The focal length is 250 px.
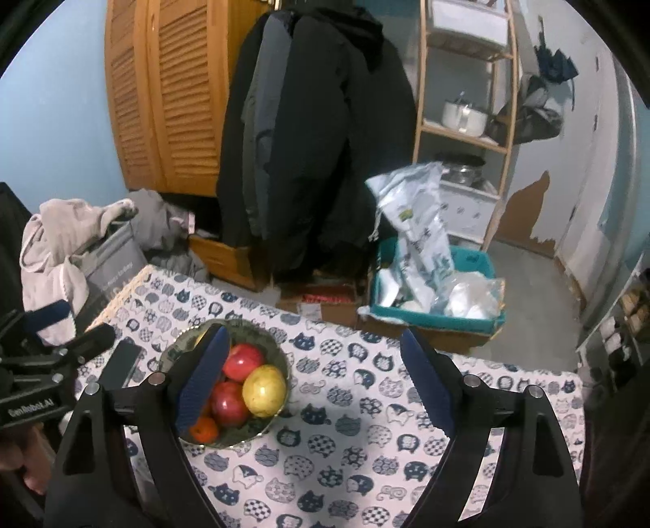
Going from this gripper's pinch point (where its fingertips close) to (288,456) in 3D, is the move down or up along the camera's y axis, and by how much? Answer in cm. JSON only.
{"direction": "down", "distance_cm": 23.7}

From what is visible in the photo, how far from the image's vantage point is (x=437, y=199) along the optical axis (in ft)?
1.887

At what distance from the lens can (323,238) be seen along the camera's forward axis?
70.9 centimetres

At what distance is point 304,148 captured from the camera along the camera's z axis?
0.504m

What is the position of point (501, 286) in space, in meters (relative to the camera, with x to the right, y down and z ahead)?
(0.416, 0.053, 0.444)

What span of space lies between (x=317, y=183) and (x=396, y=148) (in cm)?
24.7

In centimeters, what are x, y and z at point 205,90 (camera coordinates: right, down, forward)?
(-32.0, -50.7, 55.8)

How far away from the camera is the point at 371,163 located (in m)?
0.548

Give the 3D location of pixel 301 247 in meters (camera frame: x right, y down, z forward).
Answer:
(-0.033, -0.041, 0.662)

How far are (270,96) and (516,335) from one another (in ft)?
4.219

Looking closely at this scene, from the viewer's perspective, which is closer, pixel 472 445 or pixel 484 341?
pixel 472 445

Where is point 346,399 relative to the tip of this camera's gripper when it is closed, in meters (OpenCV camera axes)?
(0.049, 0.176, 0.220)

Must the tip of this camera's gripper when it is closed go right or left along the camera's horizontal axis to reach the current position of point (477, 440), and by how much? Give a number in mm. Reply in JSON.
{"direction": "right", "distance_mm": 44}

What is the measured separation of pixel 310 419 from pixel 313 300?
1.830 ft

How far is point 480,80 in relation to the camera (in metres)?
0.597

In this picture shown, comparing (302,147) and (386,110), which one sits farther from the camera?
(386,110)

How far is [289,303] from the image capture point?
86.3 cm

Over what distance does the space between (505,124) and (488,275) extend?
48.0 centimetres

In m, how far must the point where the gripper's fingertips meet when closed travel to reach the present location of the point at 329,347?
0.323

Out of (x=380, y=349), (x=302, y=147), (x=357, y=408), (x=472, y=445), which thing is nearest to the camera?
(x=472, y=445)

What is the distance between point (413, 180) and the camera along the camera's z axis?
1.723 feet

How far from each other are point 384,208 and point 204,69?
643mm

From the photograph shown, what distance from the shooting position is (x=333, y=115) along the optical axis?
0.484 meters

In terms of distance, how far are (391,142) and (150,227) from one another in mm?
830

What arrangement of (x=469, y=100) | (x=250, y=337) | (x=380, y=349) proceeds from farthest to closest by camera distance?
1. (x=469, y=100)
2. (x=250, y=337)
3. (x=380, y=349)

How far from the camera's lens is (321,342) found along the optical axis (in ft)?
1.451
